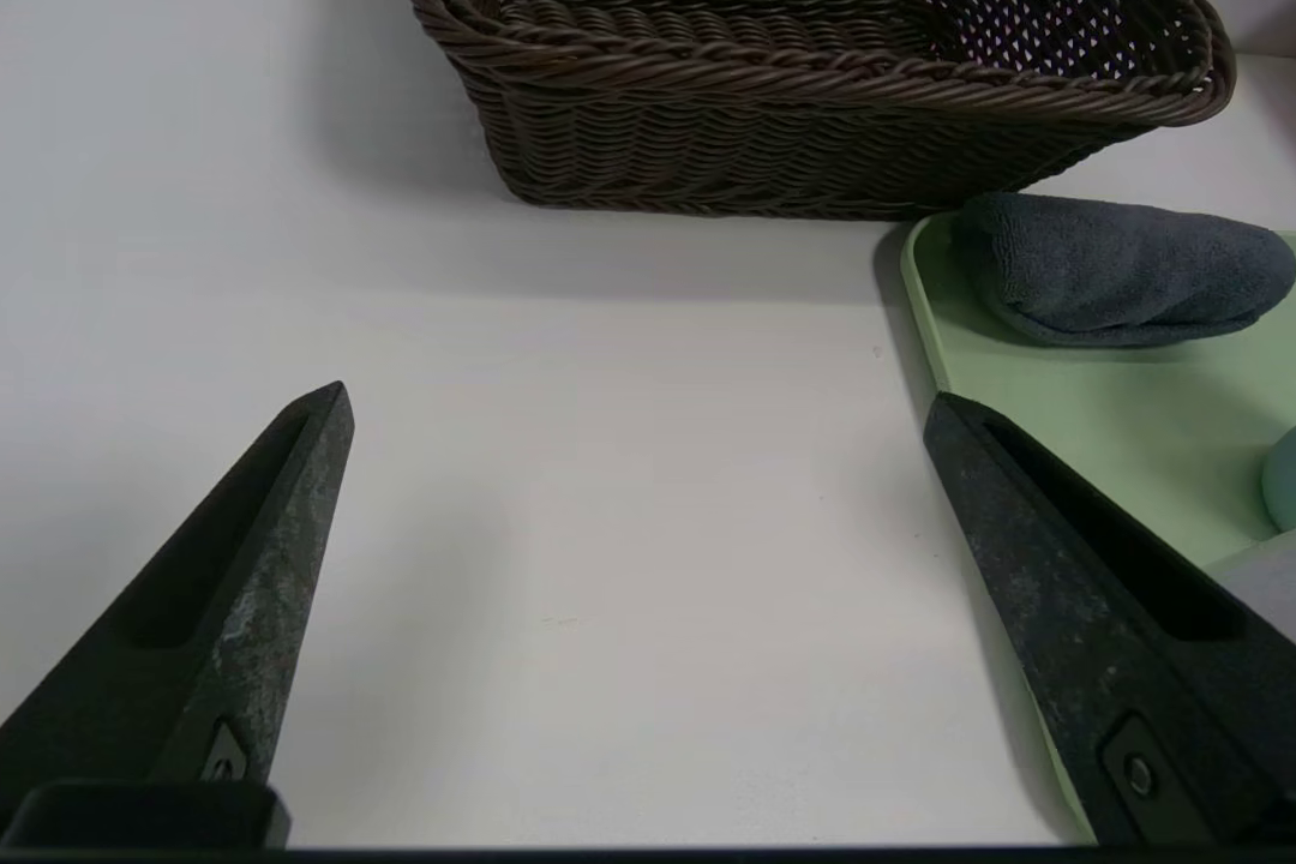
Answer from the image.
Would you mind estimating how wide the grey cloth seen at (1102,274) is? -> Maybe 5.7 centimeters.
